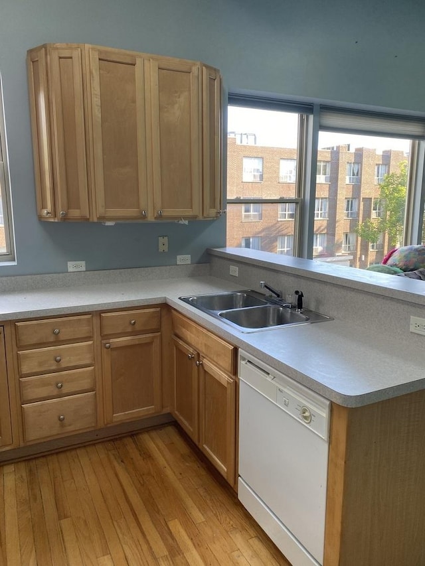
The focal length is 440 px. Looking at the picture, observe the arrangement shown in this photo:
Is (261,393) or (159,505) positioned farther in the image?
(159,505)

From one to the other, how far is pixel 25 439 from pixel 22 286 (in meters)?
0.94

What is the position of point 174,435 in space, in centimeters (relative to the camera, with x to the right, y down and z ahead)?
(-24, 97, 277)

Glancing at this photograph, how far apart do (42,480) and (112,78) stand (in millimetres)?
2268

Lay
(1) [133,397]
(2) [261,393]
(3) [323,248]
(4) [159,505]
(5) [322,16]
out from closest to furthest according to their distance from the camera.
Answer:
(2) [261,393] → (4) [159,505] → (1) [133,397] → (5) [322,16] → (3) [323,248]

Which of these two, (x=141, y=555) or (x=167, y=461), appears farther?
(x=167, y=461)

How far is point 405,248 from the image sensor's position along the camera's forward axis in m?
3.71

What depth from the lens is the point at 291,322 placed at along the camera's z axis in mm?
2330

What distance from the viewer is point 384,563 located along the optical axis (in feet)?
5.10

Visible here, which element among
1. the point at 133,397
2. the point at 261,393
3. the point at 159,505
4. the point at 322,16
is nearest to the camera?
the point at 261,393

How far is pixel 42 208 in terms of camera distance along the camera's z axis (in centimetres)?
268

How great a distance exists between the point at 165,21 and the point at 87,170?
1.23 metres

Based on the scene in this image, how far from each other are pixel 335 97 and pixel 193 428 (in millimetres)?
2854

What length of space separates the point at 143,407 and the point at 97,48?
2.11 meters

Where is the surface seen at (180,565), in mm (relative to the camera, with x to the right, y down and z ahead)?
(-132, 1162, 1791)

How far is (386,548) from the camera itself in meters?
1.54

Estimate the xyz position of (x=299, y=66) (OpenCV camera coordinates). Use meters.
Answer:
(0.68, -1.69, 3.40)

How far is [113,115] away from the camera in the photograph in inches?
99.9

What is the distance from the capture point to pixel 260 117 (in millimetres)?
3566

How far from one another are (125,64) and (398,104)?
260cm

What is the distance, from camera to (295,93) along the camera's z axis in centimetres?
343

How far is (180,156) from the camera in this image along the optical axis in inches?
108

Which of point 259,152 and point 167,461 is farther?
point 259,152
